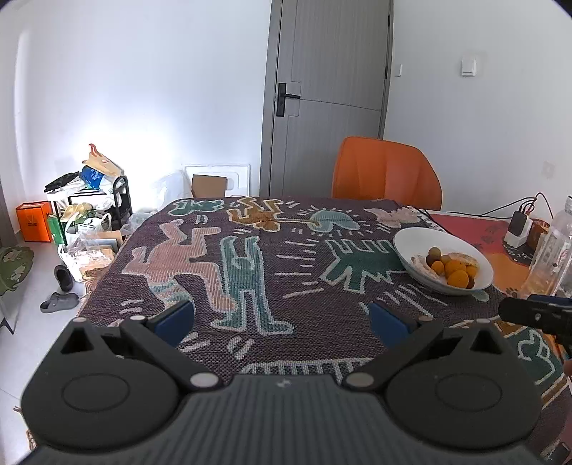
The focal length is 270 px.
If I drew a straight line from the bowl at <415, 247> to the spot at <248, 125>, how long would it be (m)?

approximately 1.49 meters

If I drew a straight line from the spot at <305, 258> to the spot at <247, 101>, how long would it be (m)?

approximately 1.49 meters

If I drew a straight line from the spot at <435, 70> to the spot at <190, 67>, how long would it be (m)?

approximately 1.49 meters

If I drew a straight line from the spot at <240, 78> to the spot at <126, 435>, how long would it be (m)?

approximately 1.83 meters

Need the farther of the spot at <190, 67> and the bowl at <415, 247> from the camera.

the spot at <190, 67>

